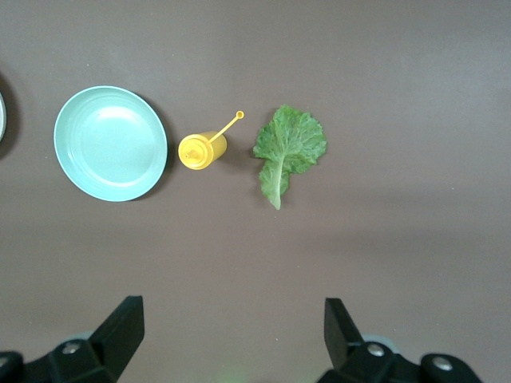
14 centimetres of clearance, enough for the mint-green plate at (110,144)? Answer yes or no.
no

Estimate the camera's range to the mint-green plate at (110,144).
~54.9 centimetres

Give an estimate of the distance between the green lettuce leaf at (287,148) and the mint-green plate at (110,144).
~31.5 centimetres

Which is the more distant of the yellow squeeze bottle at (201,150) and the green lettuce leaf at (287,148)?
the green lettuce leaf

